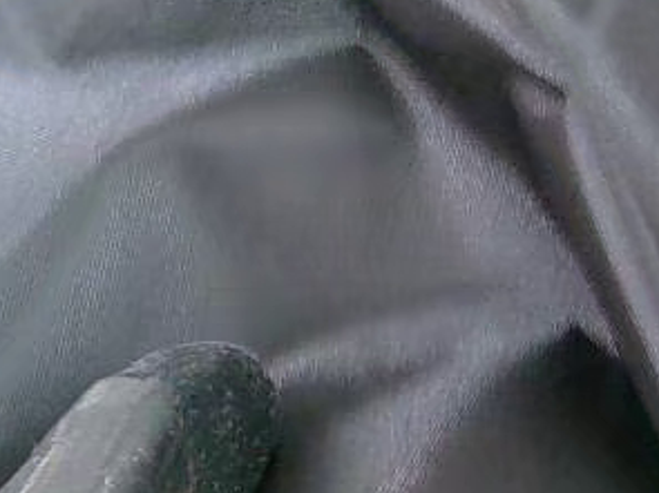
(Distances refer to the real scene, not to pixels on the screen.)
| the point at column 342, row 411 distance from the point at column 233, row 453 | 21 mm |
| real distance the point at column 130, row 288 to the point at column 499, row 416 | 47 mm |
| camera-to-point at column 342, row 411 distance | 106 mm |
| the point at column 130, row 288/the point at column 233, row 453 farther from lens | the point at column 130, row 288 |
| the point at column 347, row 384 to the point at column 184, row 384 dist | 30 mm |
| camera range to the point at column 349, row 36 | 128 mm |
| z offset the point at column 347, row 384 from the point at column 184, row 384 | 26 mm |
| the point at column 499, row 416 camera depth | 103 mm |
